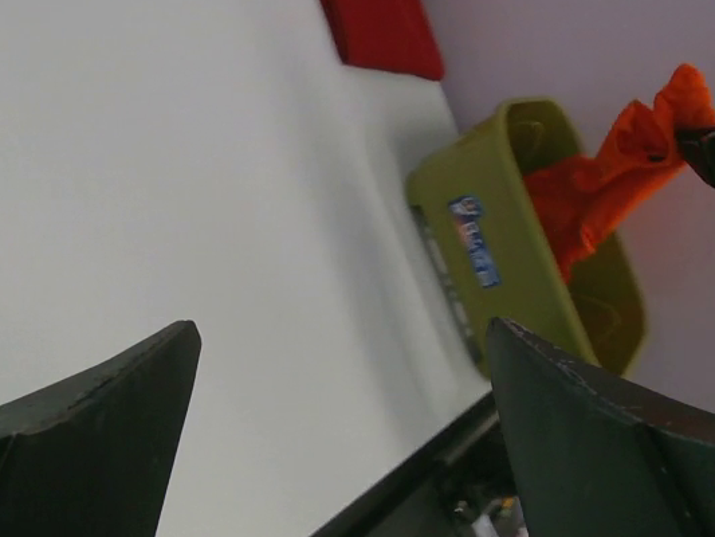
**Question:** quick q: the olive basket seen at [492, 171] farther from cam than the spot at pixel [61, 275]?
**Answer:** yes

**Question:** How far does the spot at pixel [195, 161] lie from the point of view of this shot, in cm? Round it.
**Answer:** 49 cm

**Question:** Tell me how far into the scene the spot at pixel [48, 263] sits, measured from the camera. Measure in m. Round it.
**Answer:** 0.38 m

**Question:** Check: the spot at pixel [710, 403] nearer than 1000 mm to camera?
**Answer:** yes

